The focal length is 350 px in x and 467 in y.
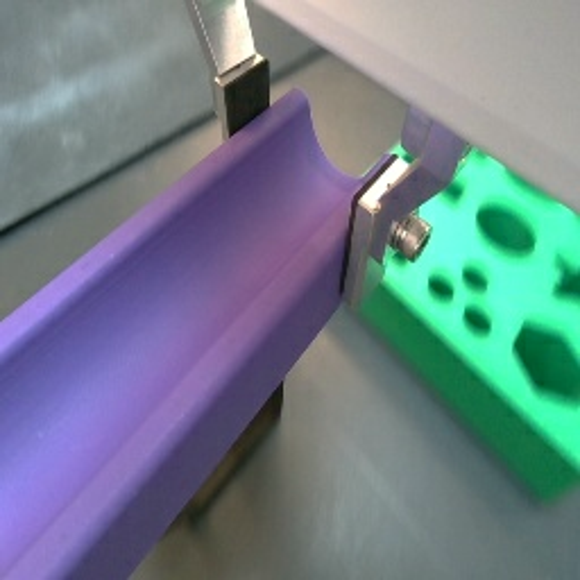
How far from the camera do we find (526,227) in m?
0.322

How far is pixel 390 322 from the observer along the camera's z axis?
0.296 metres

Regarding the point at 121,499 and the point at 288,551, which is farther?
the point at 288,551

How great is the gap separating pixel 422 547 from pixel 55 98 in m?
0.457

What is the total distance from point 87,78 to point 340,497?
406mm

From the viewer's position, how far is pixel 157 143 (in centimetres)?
42.3

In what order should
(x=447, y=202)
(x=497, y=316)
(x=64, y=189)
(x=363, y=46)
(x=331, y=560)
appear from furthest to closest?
(x=64, y=189)
(x=447, y=202)
(x=497, y=316)
(x=331, y=560)
(x=363, y=46)

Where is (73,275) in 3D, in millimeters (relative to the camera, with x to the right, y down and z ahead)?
(-72, -4, 120)

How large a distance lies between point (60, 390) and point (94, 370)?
1.0 cm

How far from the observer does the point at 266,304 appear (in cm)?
11.7

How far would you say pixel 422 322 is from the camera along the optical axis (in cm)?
26.9

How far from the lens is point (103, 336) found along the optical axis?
11.9 cm

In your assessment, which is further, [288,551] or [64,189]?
[64,189]

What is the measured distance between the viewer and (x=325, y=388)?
290 millimetres

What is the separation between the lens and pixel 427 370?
28.6cm

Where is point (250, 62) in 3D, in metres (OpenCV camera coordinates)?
(-0.014, -0.072, 0.148)

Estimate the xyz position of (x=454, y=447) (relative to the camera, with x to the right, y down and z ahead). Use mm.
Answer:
(132, 92, 271)

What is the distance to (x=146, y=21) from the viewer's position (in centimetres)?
41.6

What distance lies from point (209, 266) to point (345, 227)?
53mm

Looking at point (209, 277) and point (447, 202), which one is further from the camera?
point (447, 202)

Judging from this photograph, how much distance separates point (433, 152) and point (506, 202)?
0.282 meters

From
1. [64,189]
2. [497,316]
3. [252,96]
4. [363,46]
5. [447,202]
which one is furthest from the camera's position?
[64,189]

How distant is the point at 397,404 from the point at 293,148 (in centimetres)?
19.4
